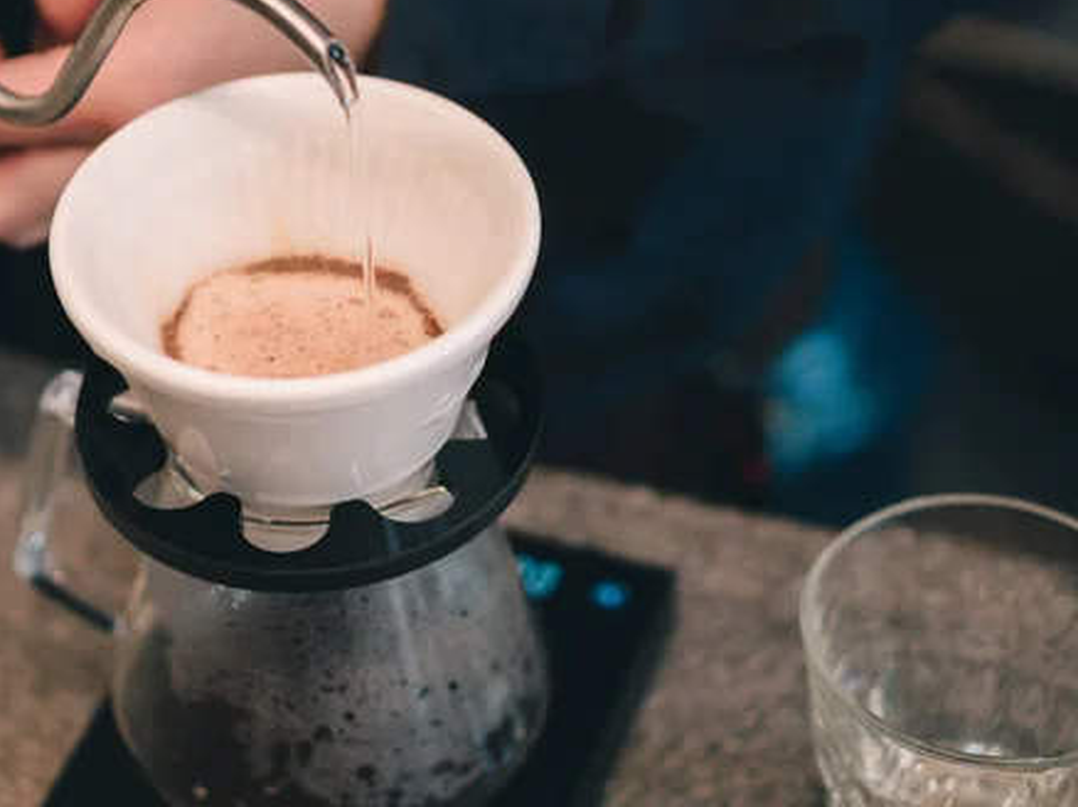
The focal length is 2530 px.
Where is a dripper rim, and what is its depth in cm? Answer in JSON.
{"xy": [308, 387], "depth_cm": 56.0}
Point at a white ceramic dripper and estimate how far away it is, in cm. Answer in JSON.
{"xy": [296, 207], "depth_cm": 64.8}
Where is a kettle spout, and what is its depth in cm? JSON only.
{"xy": [116, 20], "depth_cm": 61.9}
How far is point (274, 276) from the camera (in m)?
0.646
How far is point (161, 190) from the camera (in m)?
0.629
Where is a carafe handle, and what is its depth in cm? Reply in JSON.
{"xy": [43, 512], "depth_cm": 70.4}
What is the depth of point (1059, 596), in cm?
67.8
